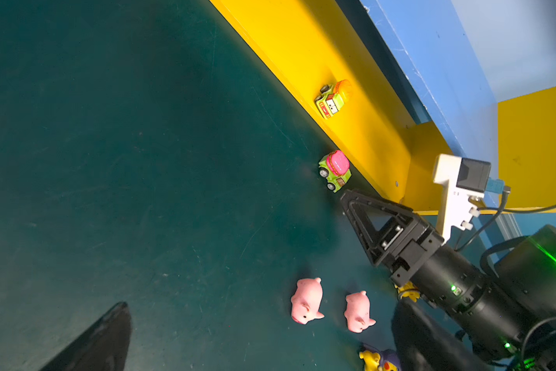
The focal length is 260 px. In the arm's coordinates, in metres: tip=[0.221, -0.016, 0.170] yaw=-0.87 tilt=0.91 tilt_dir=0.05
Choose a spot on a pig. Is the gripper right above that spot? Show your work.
Pig: at (307, 297)
Spot straight below the gripper: (147, 257)
Error right in the image ≈ 0.165 m
Error up in the image ≈ -0.051 m
Image right, in the arm's axes = (cos(yaw), sin(yaw)) = (cos(-0.87), sin(-0.87)) = (0.645, -0.764)
Image up, in the arm's axes = (-sin(yaw), cos(yaw)) = (0.764, 0.645)
Move = error right × image right + error up × image up = 0.165 × (0.645, -0.764) + (-0.051) × (0.764, 0.645) = (0.067, -0.159) m
Goal = tip + move = (0.221, -0.016) + (0.067, -0.159) = (0.288, -0.175) m
Length of the move = √(0.067² + (-0.159)²) = 0.173 m
Lined up (within 0.02 m)? 0.173 ≥ 0.02, so no
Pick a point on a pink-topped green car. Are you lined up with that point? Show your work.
Pink-topped green car: at (333, 164)
Spot straight below the gripper: (147, 257)
Error right in the image ≈ 0.214 m
Error up in the image ≈ 0.092 m
Image right, in the arm's axes = (cos(yaw), sin(yaw)) = (cos(-0.87), sin(-0.87)) = (0.645, -0.764)
Image up, in the arm's axes = (-sin(yaw), cos(yaw)) = (0.764, 0.645)
Move = error right × image right + error up × image up = 0.214 × (0.645, -0.764) + 0.092 × (0.764, 0.645) = (0.208, -0.104) m
Goal = tip + move = (0.221, -0.016) + (0.208, -0.104) = (0.429, -0.120) m
Length of the move = √(0.208² + (-0.104)²) = 0.233 m
Lined up (within 0.02 m)? 0.233 ≥ 0.02, so no
